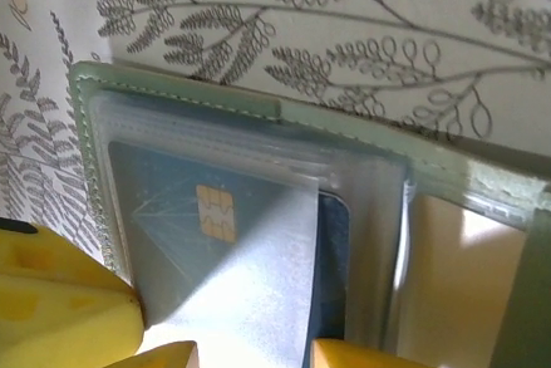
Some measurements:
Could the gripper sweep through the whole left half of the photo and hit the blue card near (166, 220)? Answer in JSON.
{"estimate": "yes"}

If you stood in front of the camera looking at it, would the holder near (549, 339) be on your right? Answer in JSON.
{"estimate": "no"}

